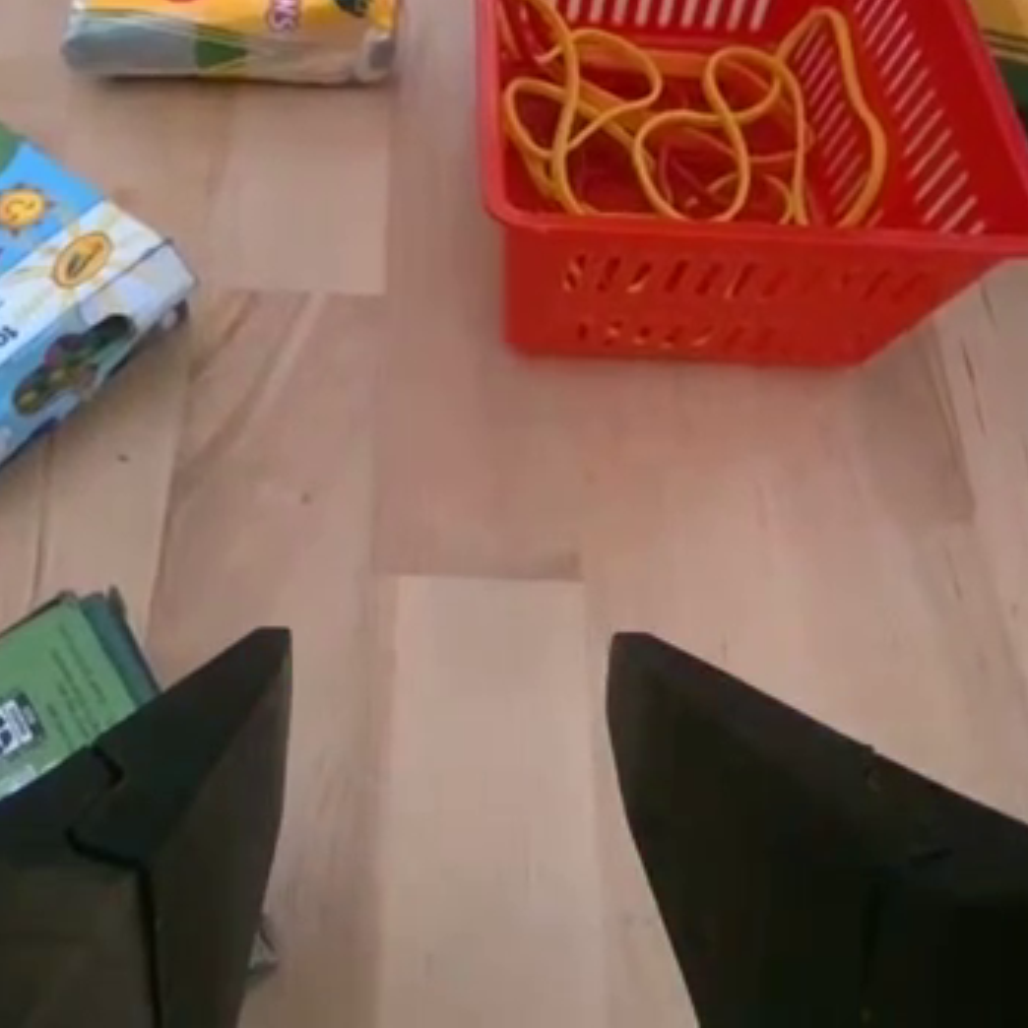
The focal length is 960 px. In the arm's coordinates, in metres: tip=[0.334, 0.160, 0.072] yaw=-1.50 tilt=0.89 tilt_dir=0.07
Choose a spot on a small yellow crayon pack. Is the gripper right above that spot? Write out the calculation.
Small yellow crayon pack: pixel (237, 19)
Going straight down, the gripper lands at: (430, 827)
Error right in the image ≈ -0.049 m
Error up in the image ≈ 0.211 m
Image right, in the arm's axes = (cos(yaw), sin(yaw)) = (cos(-1.50), sin(-1.50)) = (0.071, -0.997)
Image up, in the arm's axes = (-sin(yaw), cos(yaw)) = (0.997, 0.071)
Move = error right × image right + error up × image up = -0.049 × (0.071, -0.997) + 0.211 × (0.997, 0.071) = (0.207, 0.064) m
Goal = tip + move = (0.334, 0.160) + (0.207, 0.064) = (0.541, 0.224) m
Length of the move = √(0.207² + 0.064²) = 0.217 m
Lined up (within 0.02 m)? 0.217 ≥ 0.02, so no
